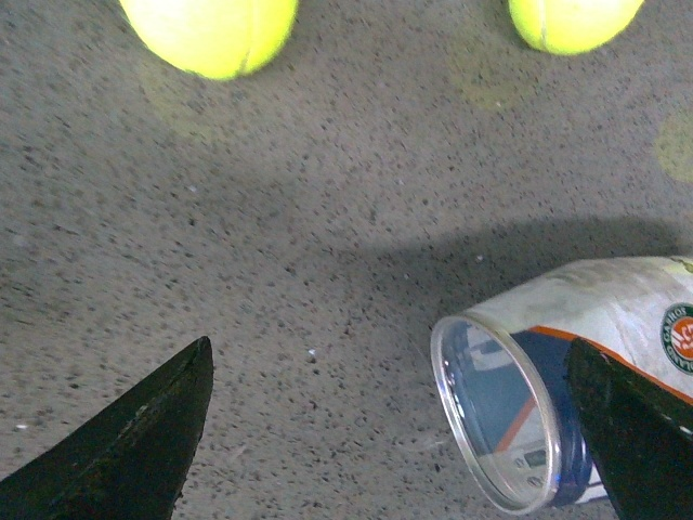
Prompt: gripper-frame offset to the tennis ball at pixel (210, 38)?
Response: left 58 mm; up 63 mm; forward 101 mm

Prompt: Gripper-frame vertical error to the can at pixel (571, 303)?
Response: down 32 mm

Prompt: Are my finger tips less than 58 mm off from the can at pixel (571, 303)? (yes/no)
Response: no

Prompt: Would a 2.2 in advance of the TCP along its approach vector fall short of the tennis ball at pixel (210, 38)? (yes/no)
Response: yes

